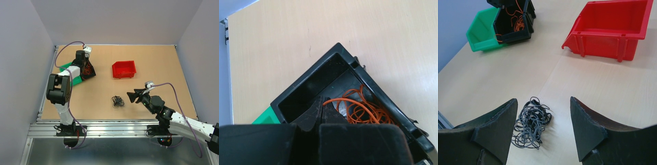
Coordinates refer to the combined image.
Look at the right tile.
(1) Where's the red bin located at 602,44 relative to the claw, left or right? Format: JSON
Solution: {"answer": "right"}
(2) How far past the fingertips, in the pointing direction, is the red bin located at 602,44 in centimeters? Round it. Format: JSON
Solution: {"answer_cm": 17}
